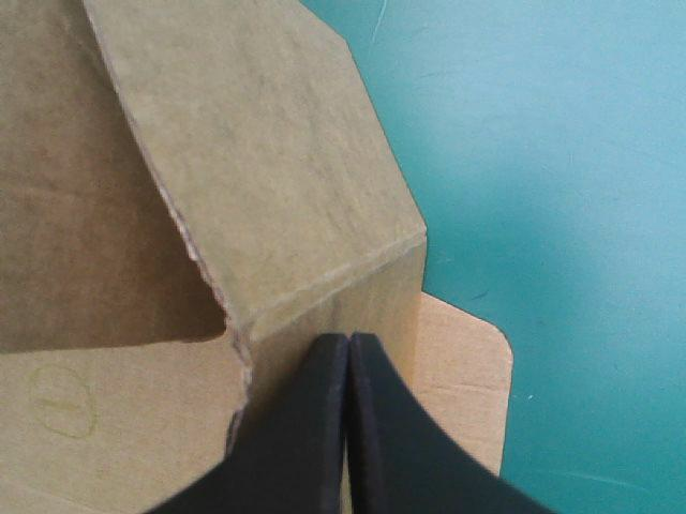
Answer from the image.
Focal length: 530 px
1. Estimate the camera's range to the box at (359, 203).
The box at (359, 203) sits about 17.7 cm away.
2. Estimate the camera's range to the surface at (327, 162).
The surface at (327, 162) sits about 16.6 cm away.
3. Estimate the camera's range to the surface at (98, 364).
The surface at (98, 364) sits about 31.1 cm away.
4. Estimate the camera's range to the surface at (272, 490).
The surface at (272, 490) sits about 6.3 cm away.
